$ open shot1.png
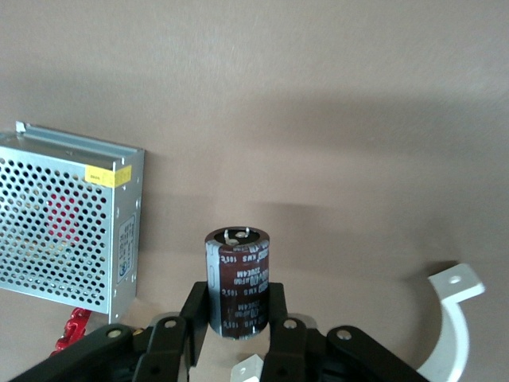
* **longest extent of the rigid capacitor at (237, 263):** 5.2 cm
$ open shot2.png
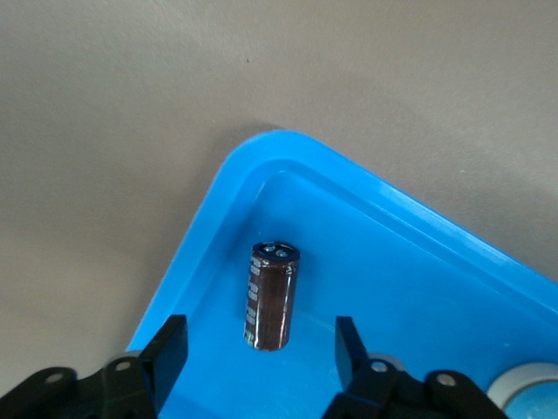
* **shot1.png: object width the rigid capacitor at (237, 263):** 2.8 cm
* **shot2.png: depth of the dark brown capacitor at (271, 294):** 19.5 cm
